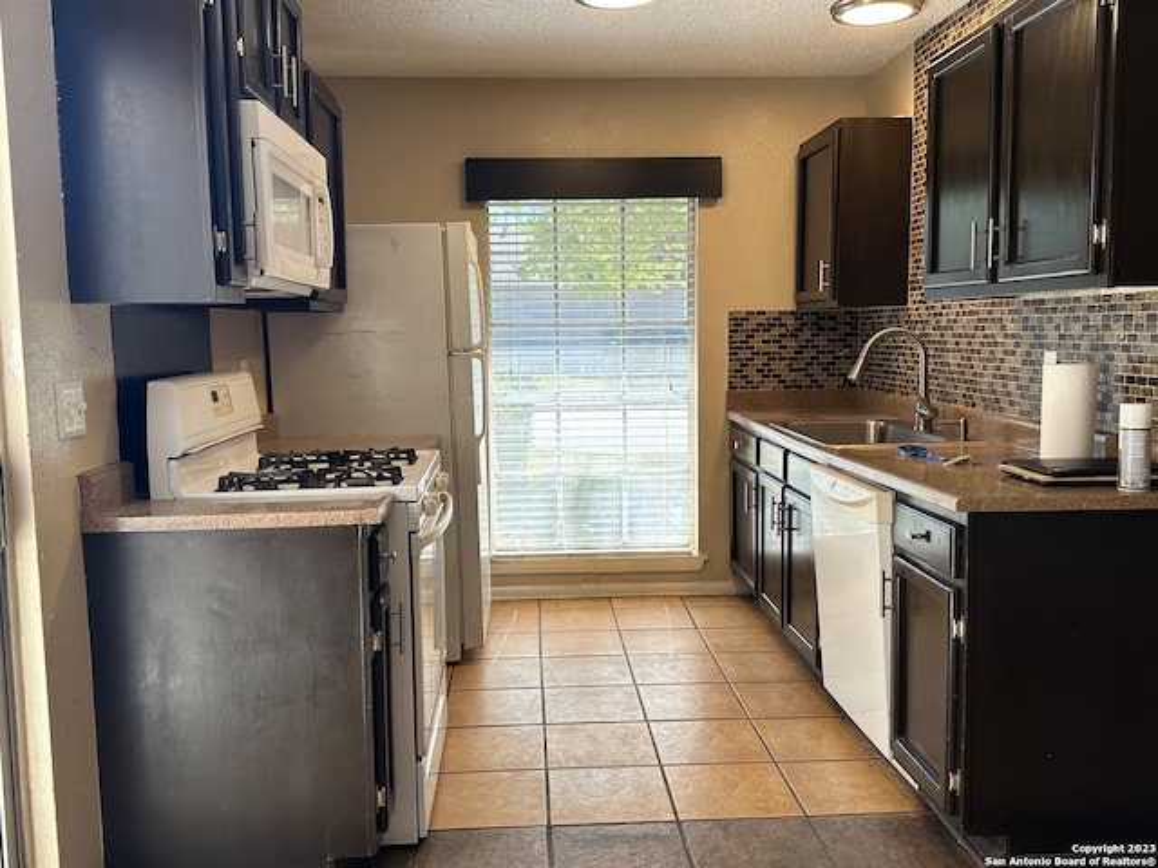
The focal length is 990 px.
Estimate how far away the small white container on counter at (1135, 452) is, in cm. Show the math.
Edge pixels: (1135, 401), (1134, 492)
Real size ≈ 19.7 cm
Size in pixels = √((1135 − 1134)² + (492 − 401)²) = 91 px
Distance = focal length × real size ÷ size in pixels = 990 × 19.7 ÷ 91 = 214.3 cm
